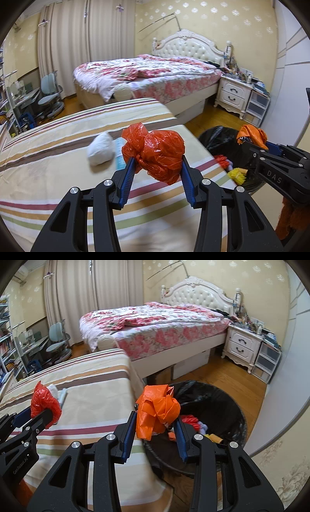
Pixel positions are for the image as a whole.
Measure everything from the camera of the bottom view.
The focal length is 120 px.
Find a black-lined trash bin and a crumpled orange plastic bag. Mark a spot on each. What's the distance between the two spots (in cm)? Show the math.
Black-lined trash bin: pixel (213, 395), depth ≈ 33.8 cm
Crumpled orange plastic bag: pixel (157, 409), depth ≈ 9.8 cm
Offset across the image ≈ 17.8 cm
Depth offset = 33.8 − 9.8 = 24.0 cm
Straight-line distance = √(offset across the image² + depth offset²) = √(17.8² + 24.0²) = 29.9 cm
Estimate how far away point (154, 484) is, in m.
0.123
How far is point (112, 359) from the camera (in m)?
0.353
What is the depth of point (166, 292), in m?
2.268
